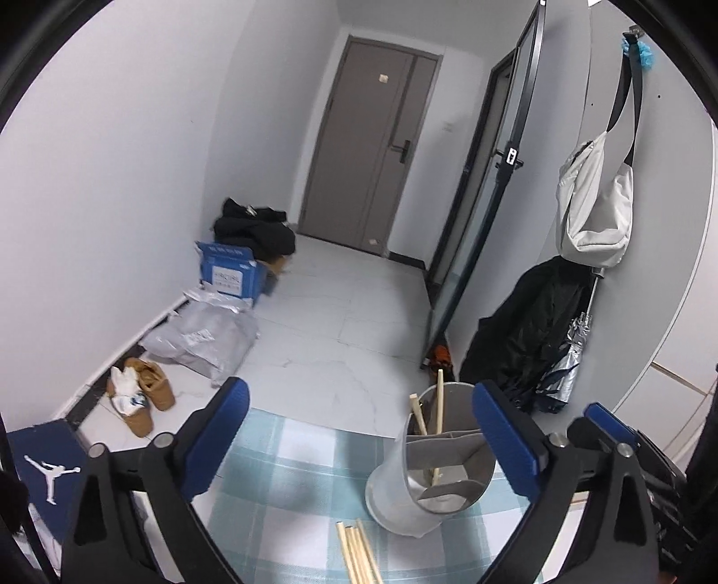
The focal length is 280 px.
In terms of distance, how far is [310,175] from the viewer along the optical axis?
7.664 feet

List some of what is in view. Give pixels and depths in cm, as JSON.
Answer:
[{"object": "checked tablecloth", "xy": [287, 476], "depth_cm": 30.1}]

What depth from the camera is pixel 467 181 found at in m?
1.908

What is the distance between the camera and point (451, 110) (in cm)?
188.2

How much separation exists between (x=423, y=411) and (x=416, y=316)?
1517 mm

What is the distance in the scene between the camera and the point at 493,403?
9.1 cm

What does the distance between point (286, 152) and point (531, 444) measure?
2.215 m

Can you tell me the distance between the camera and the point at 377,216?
2.466 meters

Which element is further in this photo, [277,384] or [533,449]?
[277,384]

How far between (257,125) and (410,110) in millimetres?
1421

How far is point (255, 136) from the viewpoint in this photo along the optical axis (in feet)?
4.216

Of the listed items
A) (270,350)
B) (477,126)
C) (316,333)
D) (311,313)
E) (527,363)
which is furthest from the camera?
(477,126)

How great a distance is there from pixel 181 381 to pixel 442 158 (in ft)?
8.072

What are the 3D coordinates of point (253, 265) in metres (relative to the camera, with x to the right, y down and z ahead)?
(-0.478, -0.191, 1.200)

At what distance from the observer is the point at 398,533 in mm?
252

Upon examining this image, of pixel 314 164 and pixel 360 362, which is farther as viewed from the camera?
pixel 314 164

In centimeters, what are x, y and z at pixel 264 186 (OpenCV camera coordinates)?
(-63.9, -82.4, 169.1)

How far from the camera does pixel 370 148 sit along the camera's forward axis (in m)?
2.171
